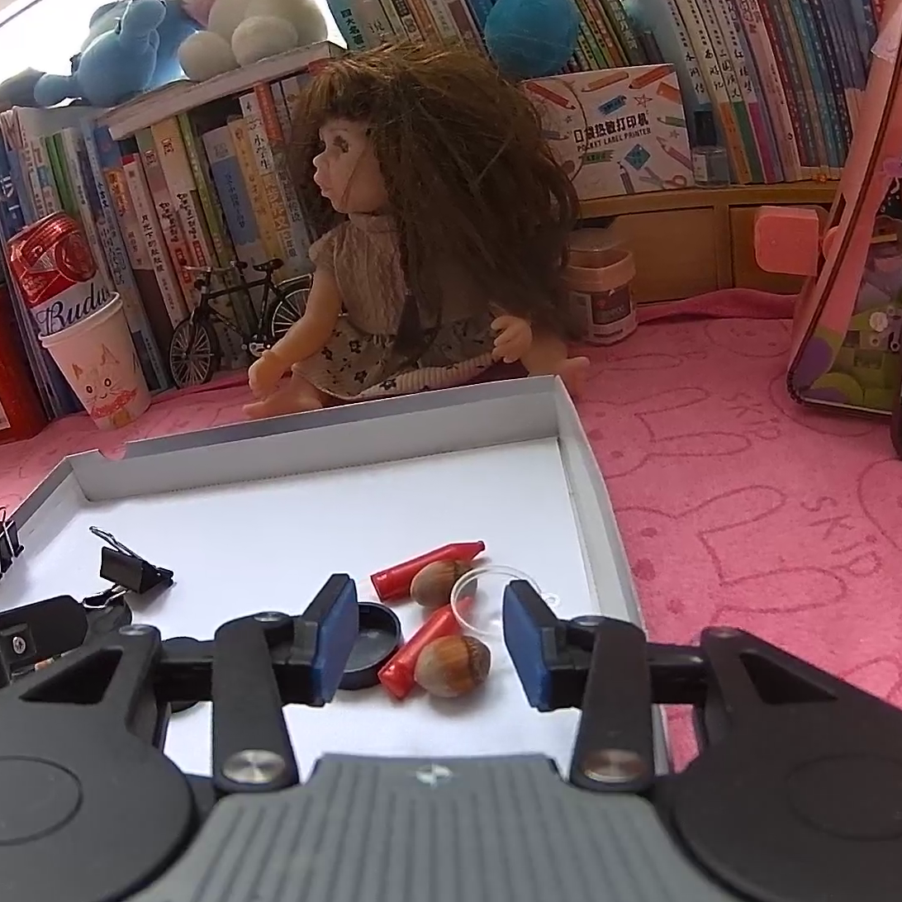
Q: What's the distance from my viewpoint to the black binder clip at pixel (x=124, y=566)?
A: about 249 millimetres
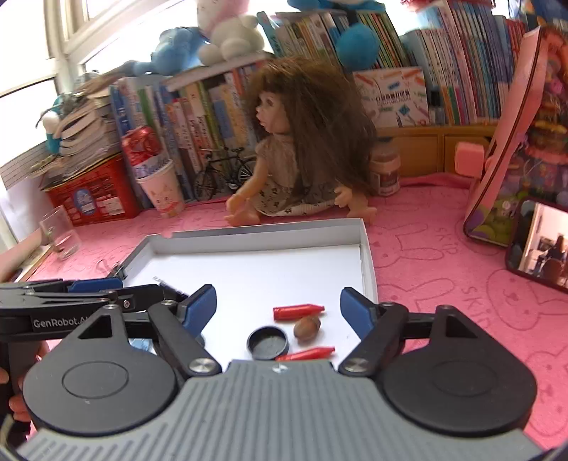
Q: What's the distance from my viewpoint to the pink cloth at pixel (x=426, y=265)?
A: about 243 millimetres
